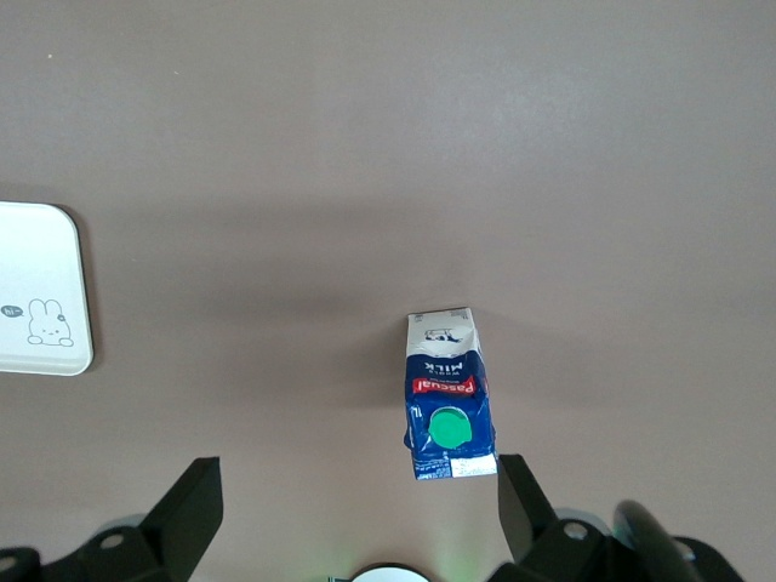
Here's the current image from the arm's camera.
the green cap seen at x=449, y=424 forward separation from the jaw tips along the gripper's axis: 20.9cm
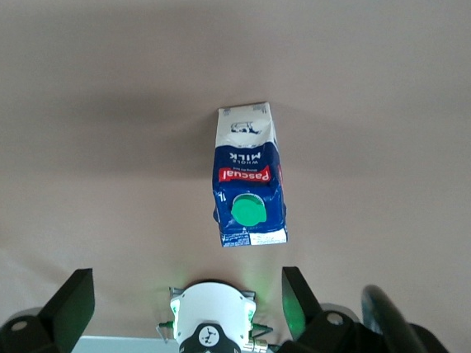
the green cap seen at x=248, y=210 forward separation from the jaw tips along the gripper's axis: 14.9cm
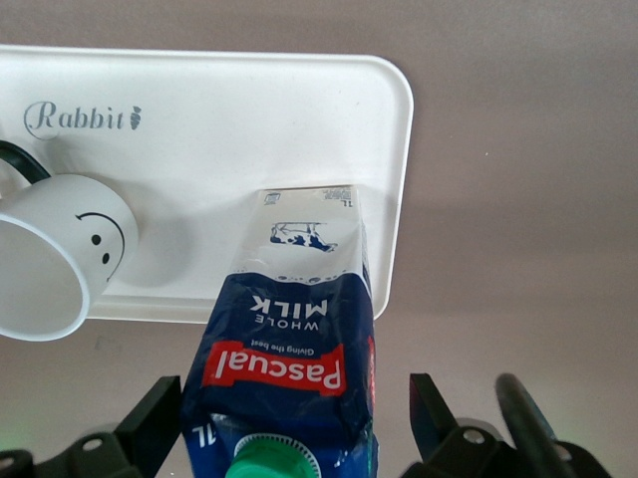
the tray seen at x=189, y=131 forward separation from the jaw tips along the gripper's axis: 12.5cm
